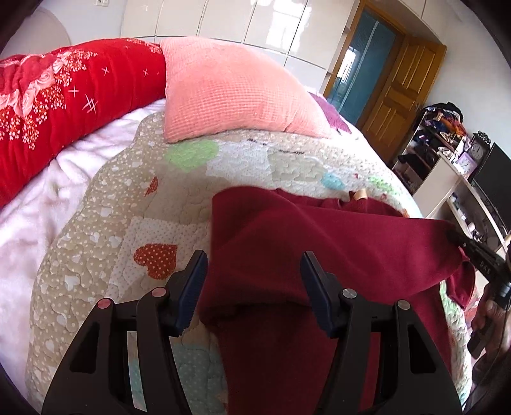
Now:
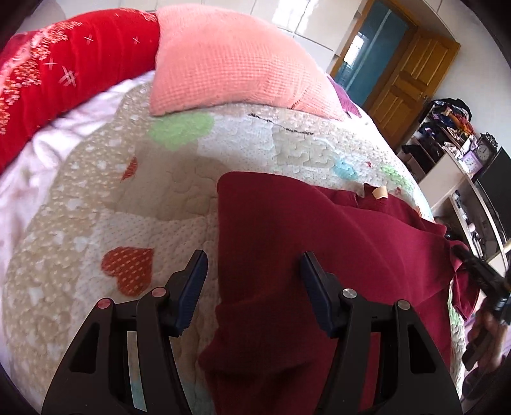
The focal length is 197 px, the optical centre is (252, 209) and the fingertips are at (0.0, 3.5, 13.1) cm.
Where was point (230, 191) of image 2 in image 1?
[224, 204]
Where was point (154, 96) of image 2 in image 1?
[168, 126]
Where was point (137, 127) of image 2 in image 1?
[155, 151]
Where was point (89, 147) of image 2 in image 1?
[115, 167]
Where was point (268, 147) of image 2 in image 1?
[265, 167]
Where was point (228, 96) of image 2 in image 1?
[229, 124]
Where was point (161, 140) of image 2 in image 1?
[176, 163]
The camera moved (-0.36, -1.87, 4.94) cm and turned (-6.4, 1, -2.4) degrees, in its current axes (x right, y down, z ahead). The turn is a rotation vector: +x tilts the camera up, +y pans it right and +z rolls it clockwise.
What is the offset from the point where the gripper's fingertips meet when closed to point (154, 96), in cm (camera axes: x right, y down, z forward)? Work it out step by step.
In image 1: (168, 126)
Lens distortion: too large to triangulate
Depth by eye: about 22.5 cm
Right of the camera: about -14.1 cm
Down from the camera: about -16.3 cm
From the fingertips = (right, down, depth) - fingertips = (-14.1, -16.3, 22.5) - (0.0, 3.5, 13.1) = (-14.1, -19.8, 9.4) cm
If I closed now, would that point be between the fingertips? no
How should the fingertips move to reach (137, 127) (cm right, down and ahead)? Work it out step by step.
In image 1: (155, 151)
Lens distortion: too large to triangulate
Depth by eye: about 20.8 cm
Right of the camera: about -14.8 cm
Down from the camera: about -10.7 cm
From the fingertips = (right, down, depth) - fingertips = (-14.8, -10.7, 20.8) - (0.0, 3.5, 13.1) = (-14.8, -14.2, 7.7) cm
If I closed now, would that point be between the fingertips? no
